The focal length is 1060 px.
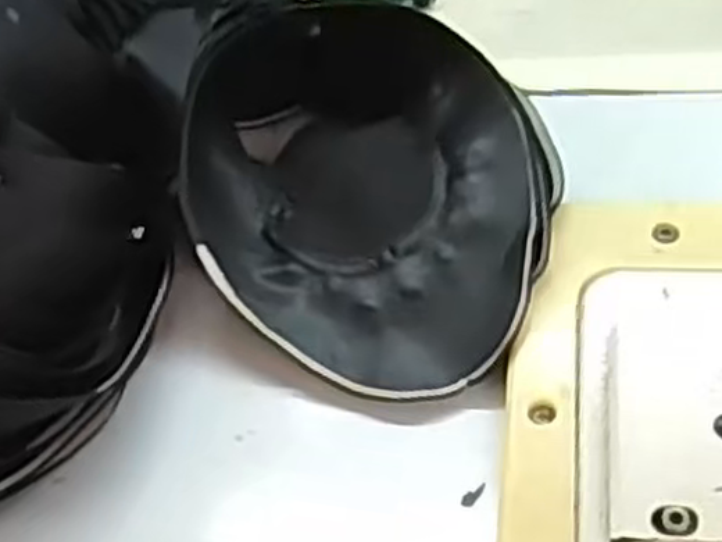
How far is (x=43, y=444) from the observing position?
1.505 feet

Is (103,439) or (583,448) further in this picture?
(103,439)

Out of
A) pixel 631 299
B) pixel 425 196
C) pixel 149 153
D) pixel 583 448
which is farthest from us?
pixel 149 153

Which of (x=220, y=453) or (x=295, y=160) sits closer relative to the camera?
(x=220, y=453)

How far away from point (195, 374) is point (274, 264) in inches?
2.61

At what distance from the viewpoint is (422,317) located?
491mm

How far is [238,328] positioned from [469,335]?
0.115 m

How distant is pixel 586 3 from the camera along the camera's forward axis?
900mm

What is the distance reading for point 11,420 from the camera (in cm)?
44.3

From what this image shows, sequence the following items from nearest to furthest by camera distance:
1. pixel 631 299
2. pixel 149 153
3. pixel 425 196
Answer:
1. pixel 631 299
2. pixel 425 196
3. pixel 149 153

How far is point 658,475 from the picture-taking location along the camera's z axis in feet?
1.339

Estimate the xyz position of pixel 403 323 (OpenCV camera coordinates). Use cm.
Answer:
(2.0, 2.4, 49.3)

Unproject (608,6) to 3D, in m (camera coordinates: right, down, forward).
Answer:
(0.209, -0.223, 0.897)

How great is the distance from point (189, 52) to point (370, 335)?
184mm

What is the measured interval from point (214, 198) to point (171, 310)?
6.1 cm

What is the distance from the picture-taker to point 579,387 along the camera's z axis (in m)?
0.451

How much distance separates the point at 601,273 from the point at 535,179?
2.19 inches

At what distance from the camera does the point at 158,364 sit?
506mm

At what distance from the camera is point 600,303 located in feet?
1.561

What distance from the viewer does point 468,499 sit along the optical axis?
1.423 ft

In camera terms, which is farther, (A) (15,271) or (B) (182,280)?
(B) (182,280)

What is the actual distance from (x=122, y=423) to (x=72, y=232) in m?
0.090

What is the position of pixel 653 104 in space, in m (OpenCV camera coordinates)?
(0.167, -0.095, 0.607)
